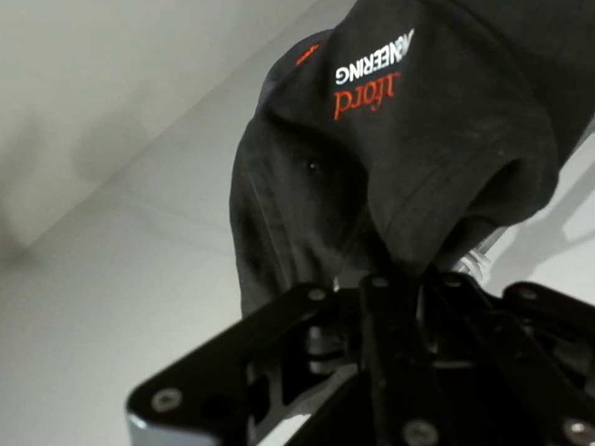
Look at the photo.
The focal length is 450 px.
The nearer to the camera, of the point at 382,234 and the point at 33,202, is the point at 382,234.
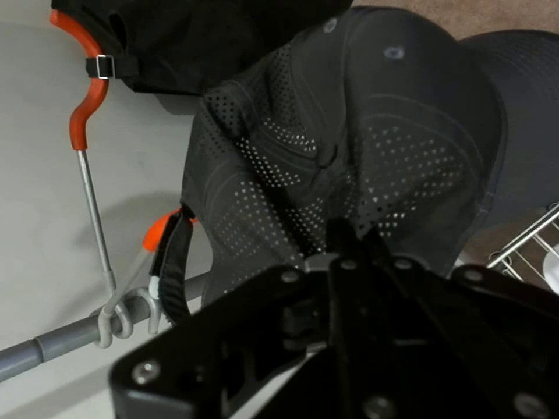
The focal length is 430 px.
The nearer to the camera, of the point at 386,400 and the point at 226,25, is the point at 386,400.
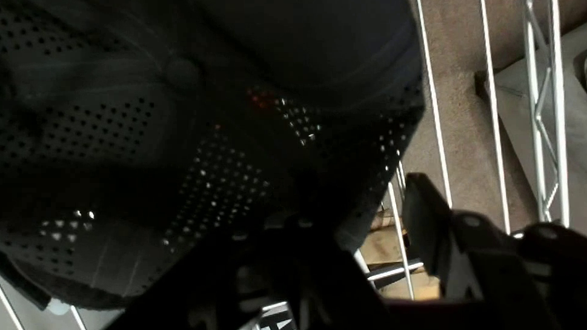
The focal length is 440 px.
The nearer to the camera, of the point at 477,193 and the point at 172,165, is the point at 172,165.
